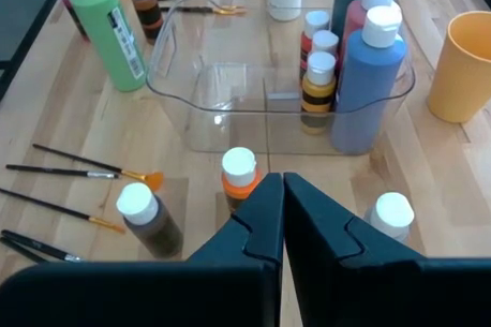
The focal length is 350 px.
Input: A hand reaching in from which edge of the photo is more likely to knock the blue bottle at (377, 47), right or left?
Output: Right.
Input: Pushing the white paint bottle at (280, 11) away from the blue bottle at (377, 47): right or left, camera view?
Output: Left.
Input: Should the photographer's focus distance for the white paint bottle at (280, 11) be set farther or nearer compared with that for the dark bottle at (148, 220)?
Output: Farther.
Input: Flicking between left and right images of a stereo camera here, which would appear to jump less: the dark bottle at (148, 220) or the white paint bottle at (280, 11)?
Output: The white paint bottle.
Input: Which direction, left or right from the camera's perspective, does the white paint bottle at (280, 11) travel if someone pushes it directly away from the dark bottle at (148, 220)?
Output: Right.
Input: Compared with the spot now at the image centre, does the dark bottle at (148, 220) slip out of the picture earlier or later when the camera turns left?
Output: Later.
